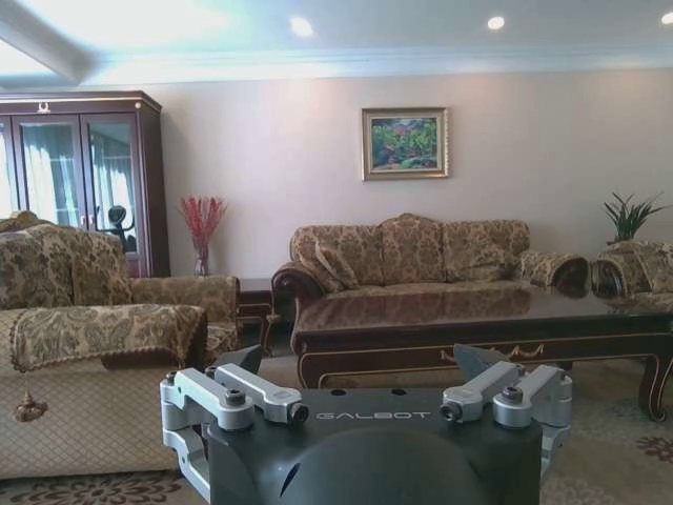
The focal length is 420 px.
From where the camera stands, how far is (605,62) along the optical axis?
3.851 m

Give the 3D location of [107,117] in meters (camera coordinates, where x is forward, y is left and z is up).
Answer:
(3.272, 1.832, 1.125)

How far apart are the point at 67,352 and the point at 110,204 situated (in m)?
2.388

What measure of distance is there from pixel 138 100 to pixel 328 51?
1.665 m

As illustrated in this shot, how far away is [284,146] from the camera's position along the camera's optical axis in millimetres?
3768

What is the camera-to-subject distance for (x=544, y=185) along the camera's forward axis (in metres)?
3.886

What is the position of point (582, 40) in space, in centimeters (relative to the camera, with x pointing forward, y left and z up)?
(372.0, -220.5, 197.7)

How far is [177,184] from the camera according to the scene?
3.741 metres

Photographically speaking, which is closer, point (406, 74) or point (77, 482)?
point (77, 482)

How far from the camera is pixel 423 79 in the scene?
149.03 inches

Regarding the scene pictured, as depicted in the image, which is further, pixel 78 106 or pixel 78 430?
pixel 78 106

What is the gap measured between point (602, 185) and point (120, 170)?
431.6 cm

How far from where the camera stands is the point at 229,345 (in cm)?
202.3

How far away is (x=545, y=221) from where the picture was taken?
3.904 metres

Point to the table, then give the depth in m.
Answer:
(473,317), 1.853 m

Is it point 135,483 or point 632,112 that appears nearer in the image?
point 135,483

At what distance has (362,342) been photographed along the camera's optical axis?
176.3 centimetres

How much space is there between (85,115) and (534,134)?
3886mm
